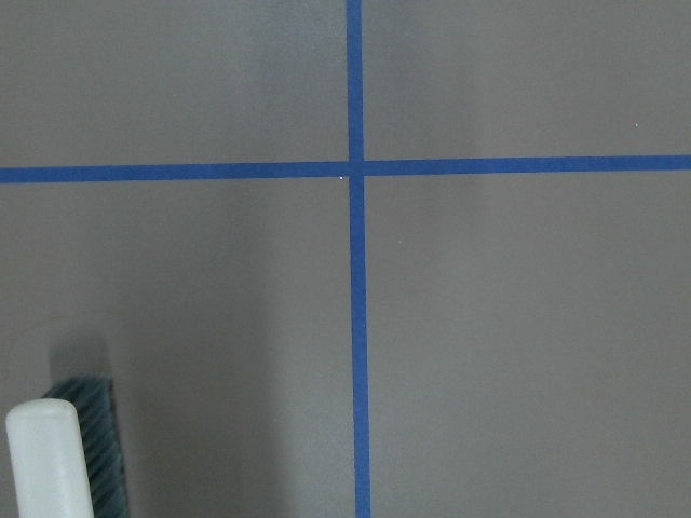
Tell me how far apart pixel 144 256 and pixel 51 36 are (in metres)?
0.152

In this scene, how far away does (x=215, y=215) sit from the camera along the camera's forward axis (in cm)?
32.2

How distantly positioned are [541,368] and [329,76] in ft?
0.776

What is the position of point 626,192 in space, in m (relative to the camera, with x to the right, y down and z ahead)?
(0.185, -0.043, 0.329)

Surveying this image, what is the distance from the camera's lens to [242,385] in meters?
0.325

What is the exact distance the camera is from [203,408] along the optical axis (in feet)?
1.066

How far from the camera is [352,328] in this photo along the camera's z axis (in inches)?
12.85

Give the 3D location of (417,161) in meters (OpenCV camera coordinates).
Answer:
(0.046, -0.062, 0.324)

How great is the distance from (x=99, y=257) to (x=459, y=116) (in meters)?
0.250

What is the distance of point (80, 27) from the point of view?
317 mm

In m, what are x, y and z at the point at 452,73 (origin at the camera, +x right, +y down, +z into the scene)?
(0.069, -0.119, 0.324)

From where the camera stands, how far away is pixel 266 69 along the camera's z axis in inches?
12.62

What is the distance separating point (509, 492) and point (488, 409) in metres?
0.058

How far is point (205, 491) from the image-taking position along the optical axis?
32.6 cm

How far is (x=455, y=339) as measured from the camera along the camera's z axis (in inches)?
12.93

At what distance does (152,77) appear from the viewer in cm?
31.9

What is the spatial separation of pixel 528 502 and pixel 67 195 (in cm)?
36.2

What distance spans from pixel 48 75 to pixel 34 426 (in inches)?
8.45
